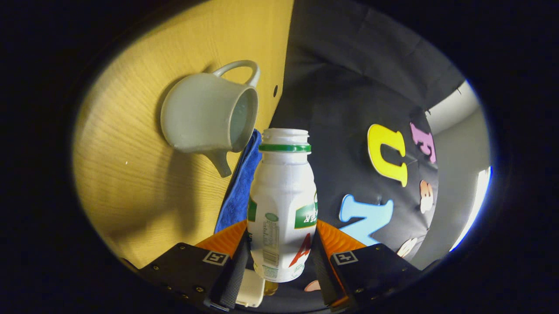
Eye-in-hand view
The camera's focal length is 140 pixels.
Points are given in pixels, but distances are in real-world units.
Let me check the distance from the spot at pixel column 290, row 200 to the spot at pixel column 386, row 162. Use a full sentence.

The vector from the spot at pixel column 290, row 200 to the spot at pixel column 386, row 162 has a length of 62.7 cm.

Let me check the distance from the spot at pixel column 322, row 167 to the spot at pixel column 383, row 85. Use a full sentence.

The vector from the spot at pixel column 322, row 167 to the spot at pixel column 383, row 85 has a length of 77.6 cm.

Let me check the distance from the spot at pixel column 336, row 68 to the spot at pixel column 323, row 100. Use a full sentence.

The vector from the spot at pixel column 336, row 68 to the spot at pixel column 323, row 100 has a length of 29.0 cm.

